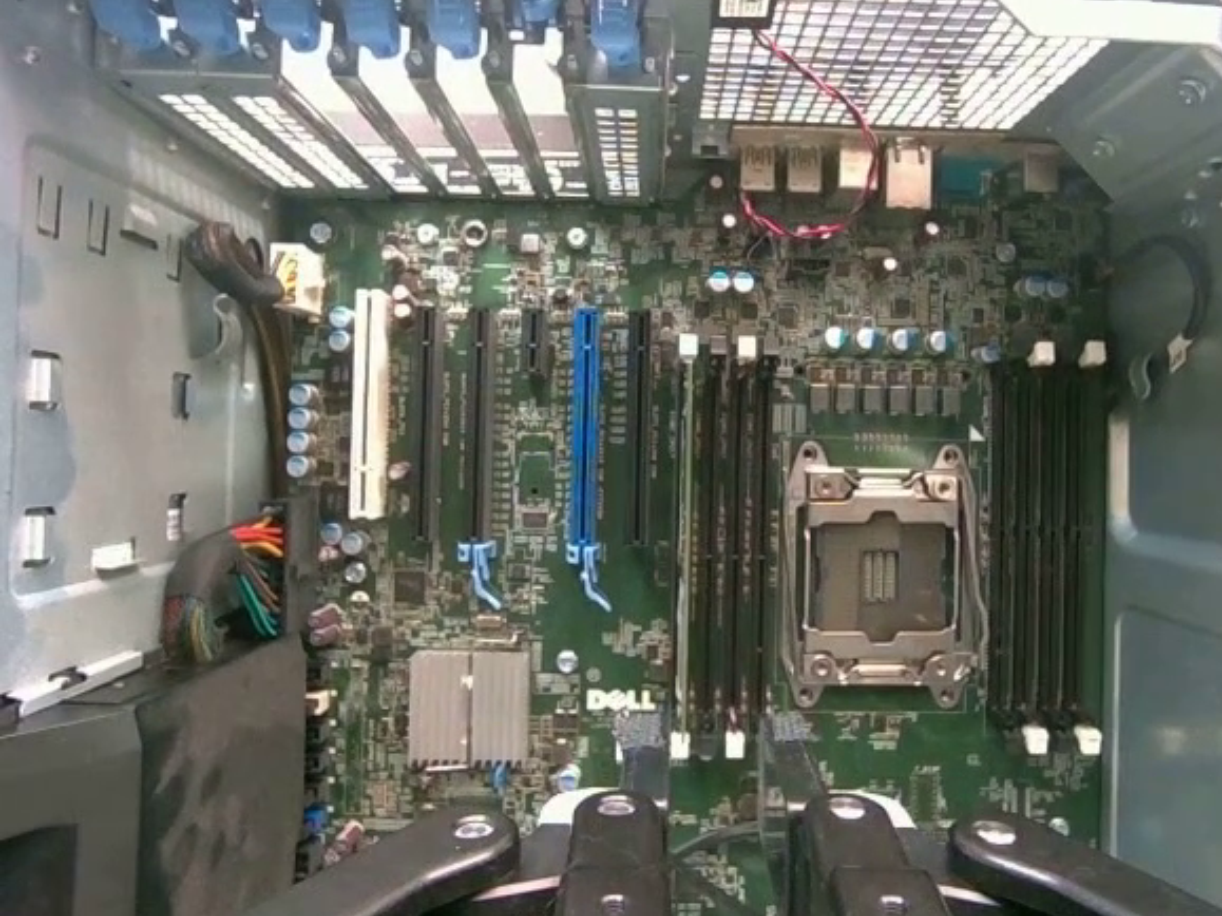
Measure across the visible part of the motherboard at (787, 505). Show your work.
Actual size ≈ 30.5 cm
Edges: (321, 508), (1100, 504)
Size in pixels = sqrt((1100 - 321)^2 + (508 - 504)^2) = 779 px
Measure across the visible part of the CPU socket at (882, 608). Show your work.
Actual size ≈ 8.3 cm
Edges: (882, 469), (882, 684)
Size in pixels = 684 - 469 = 215 px
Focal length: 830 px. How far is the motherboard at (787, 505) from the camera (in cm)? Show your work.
Distance from the camera = focal length * actual size / size in pixels = 830 * 30.5 / 779 = 32.5 cm
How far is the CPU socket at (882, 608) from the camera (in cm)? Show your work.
Distance from the camera = focal length * actual size / size in pixels = 830 * 8.3 / 215 = 32.0 cm
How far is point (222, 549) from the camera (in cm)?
26.3
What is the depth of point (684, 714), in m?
0.301
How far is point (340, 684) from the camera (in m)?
0.319
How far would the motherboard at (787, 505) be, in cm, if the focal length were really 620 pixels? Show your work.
Distance from the camera = focal length * actual size / size in pixels = 620 * 30.5 / 779 = 24.3 cm
